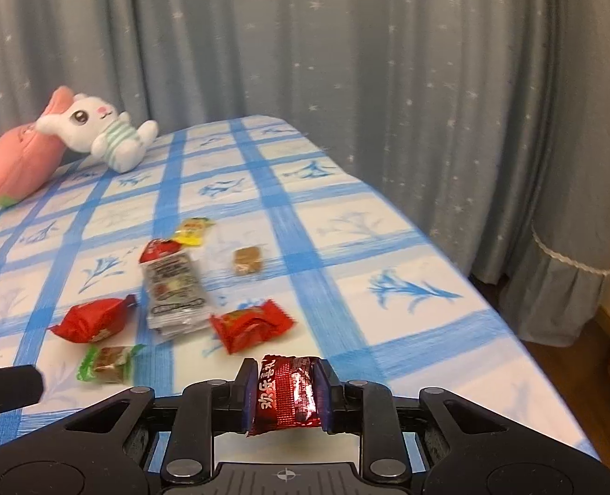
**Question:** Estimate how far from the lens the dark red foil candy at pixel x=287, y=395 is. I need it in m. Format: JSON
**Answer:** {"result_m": 0.116}

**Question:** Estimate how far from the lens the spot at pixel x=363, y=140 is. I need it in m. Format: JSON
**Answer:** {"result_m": 0.908}

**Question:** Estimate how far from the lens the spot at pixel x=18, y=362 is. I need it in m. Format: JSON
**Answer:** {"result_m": 0.190}

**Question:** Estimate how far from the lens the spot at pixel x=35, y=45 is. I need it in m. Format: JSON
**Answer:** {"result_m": 0.533}

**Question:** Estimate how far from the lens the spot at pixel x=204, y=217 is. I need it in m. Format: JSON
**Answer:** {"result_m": 0.335}

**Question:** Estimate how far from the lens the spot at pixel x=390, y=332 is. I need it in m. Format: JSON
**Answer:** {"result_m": 0.210}

